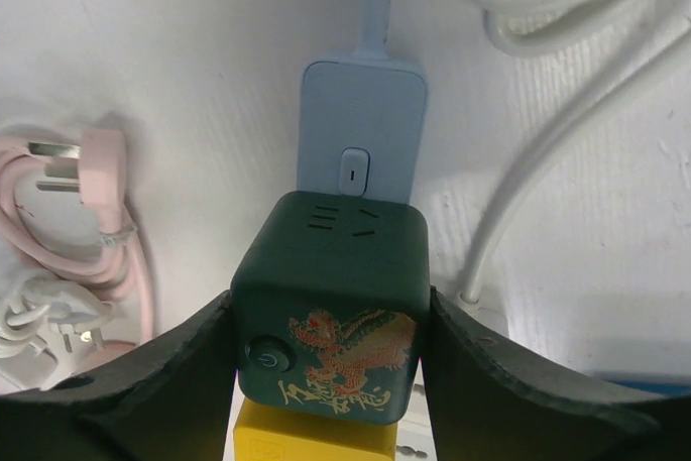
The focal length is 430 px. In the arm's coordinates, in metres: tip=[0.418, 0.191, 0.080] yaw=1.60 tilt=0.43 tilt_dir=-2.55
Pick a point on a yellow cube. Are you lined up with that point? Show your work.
Yellow cube: at (300, 448)
Where the gripper would land: (327, 297)
Error right in the picture ≈ -0.004 m
Error up in the picture ≈ -0.049 m
Picture right, in the arm's axes = (cos(yaw), sin(yaw)) = (cos(1.60), sin(1.60)) = (-0.029, 1.000)
Picture up, in the arm's axes = (-sin(yaw), cos(yaw)) = (-1.000, -0.029)
Move = error right × picture right + error up × picture up = -0.004 × (-0.029, 1.000) + (-0.049) × (-1.000, -0.029) = (0.049, -0.003) m
New position = tip + move = (0.418, 0.191) + (0.049, -0.003) = (0.467, 0.188) m
Length of the move = √(0.049² + (-0.003)²) = 0.049 m
Lined up (within 0.02 m)? 0.049 ≥ 0.02, so no
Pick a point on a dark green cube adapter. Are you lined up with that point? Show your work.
Dark green cube adapter: at (329, 287)
Where the gripper would land: (327, 297)
Error right in the picture ≈ 0.007 m
Error up in the picture ≈ 0.022 m
Picture right, in the arm's axes = (cos(yaw), sin(yaw)) = (cos(1.60), sin(1.60)) = (-0.029, 1.000)
Picture up, in the arm's axes = (-sin(yaw), cos(yaw)) = (-1.000, -0.029)
Move = error right × picture right + error up × picture up = 0.007 × (-0.029, 1.000) + 0.022 × (-1.000, -0.029) = (-0.022, 0.006) m
New position = tip + move = (0.418, 0.191) + (-0.022, 0.006) = (0.396, 0.197) m
Length of the move = √((-0.022)² + 0.006²) = 0.023 m
Lined up (within 0.02 m)? 0.023 ≥ 0.02, so no
